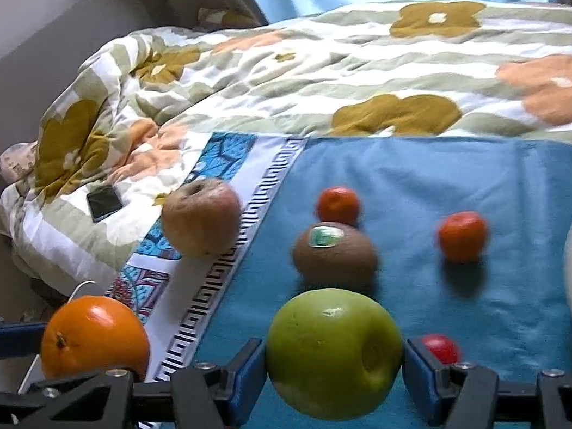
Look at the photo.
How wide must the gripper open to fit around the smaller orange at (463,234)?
Looks like 3.5 cm.
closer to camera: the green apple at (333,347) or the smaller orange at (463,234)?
Going with the green apple.
